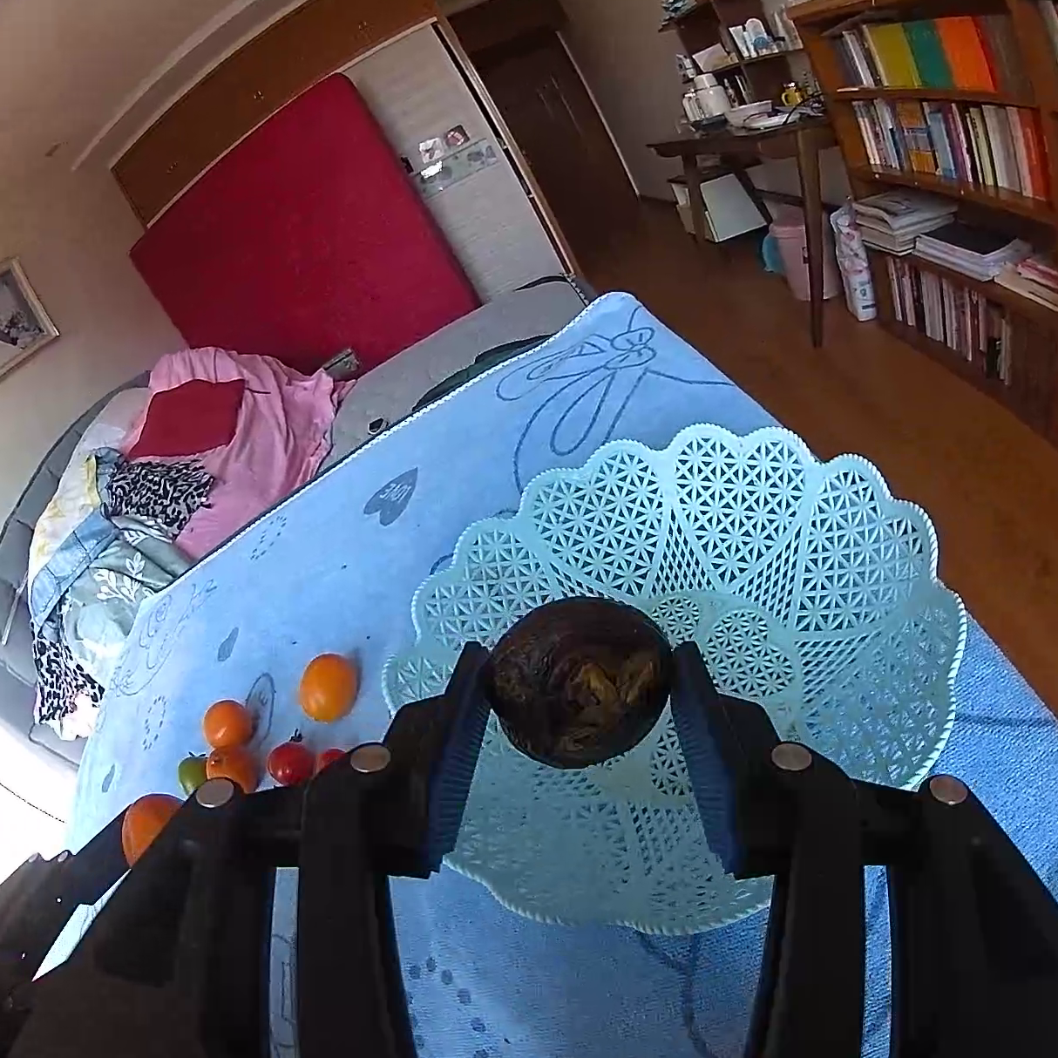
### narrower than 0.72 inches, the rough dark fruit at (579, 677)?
Nope.

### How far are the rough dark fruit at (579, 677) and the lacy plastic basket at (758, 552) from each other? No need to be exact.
Approx. 6 inches.

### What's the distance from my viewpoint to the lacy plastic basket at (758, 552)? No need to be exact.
Approx. 9 inches.

